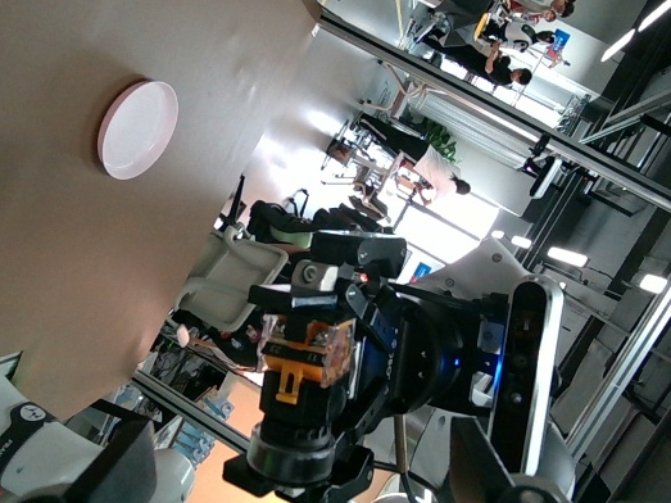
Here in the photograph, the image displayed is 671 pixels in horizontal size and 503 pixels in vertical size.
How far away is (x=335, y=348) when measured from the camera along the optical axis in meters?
0.25

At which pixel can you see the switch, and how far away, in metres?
(304, 362), 0.241 metres

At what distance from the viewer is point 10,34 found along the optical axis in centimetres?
55.6

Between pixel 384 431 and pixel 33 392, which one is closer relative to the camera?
pixel 384 431

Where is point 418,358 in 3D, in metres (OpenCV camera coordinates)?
(0.048, 0.061, 0.286)

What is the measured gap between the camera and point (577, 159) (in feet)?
4.05

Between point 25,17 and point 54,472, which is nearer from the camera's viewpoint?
point 25,17

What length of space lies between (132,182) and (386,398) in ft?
2.69

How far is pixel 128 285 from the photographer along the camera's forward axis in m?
1.17

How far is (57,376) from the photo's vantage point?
1.08 meters

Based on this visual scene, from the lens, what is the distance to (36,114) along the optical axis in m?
0.65

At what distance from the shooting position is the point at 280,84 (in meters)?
1.36

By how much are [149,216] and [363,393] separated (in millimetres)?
922

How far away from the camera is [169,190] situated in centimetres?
110.9

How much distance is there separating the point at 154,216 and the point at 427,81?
2.526ft

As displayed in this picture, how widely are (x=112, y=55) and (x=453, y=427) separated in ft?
2.50

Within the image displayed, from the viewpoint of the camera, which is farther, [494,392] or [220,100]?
[220,100]

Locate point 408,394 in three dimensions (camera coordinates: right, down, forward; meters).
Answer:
(0.042, 0.082, 0.286)
